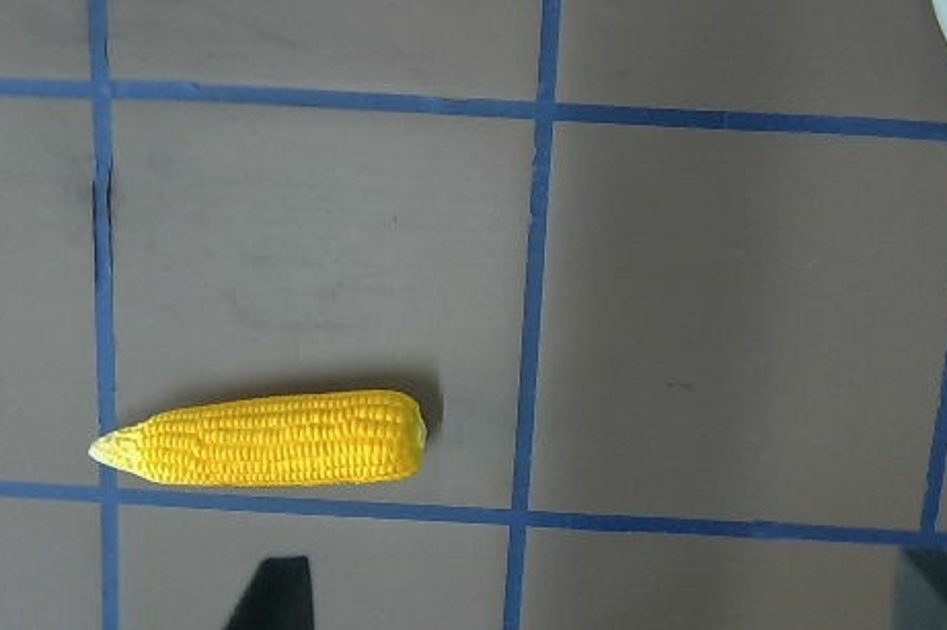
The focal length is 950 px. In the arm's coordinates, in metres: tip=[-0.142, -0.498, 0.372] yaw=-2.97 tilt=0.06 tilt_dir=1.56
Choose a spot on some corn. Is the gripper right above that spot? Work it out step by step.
Corn: pixel (358, 436)
Going straight down, the gripper lands at: (551, 226)
Error right in the picture ≈ -0.102 m
Error up in the picture ≈ -0.103 m
Picture right, in the arm's axes = (cos(yaw), sin(yaw)) = (cos(-2.97), sin(-2.97)) = (-0.985, -0.171)
Picture up, in the arm's axes = (-sin(yaw), cos(yaw)) = (0.171, -0.985)
Move = error right · picture right + error up · picture up = -0.102 · (-0.985, -0.171) + (-0.103) · (0.171, -0.985) = (0.083, 0.119) m
Goal = tip + move = (-0.142, -0.498) + (0.083, 0.119) = (-0.059, -0.379) m
Length of the move = √(0.083² + 0.119²) = 0.145 m
Lined up (within 0.02 m)? 0.145 ≥ 0.02, so no
